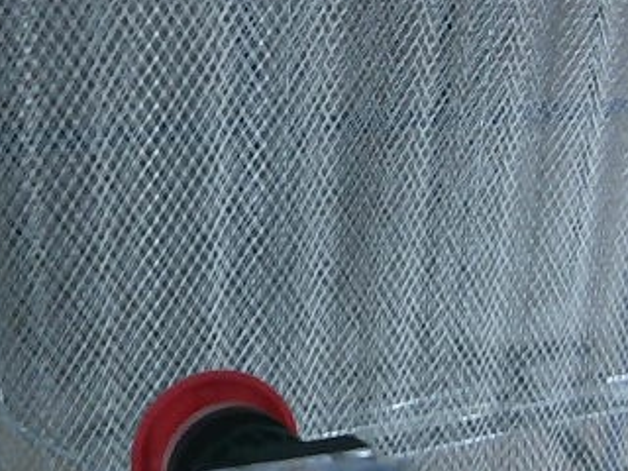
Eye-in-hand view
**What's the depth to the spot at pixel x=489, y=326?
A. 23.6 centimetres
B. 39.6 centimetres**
B

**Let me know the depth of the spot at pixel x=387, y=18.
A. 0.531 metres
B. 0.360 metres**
B

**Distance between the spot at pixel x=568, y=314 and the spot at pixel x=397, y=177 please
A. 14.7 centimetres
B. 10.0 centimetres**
B

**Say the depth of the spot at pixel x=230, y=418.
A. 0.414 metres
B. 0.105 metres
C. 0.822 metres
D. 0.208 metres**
D

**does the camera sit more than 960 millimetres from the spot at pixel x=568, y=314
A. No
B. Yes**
A

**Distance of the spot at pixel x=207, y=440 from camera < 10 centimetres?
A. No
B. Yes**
A

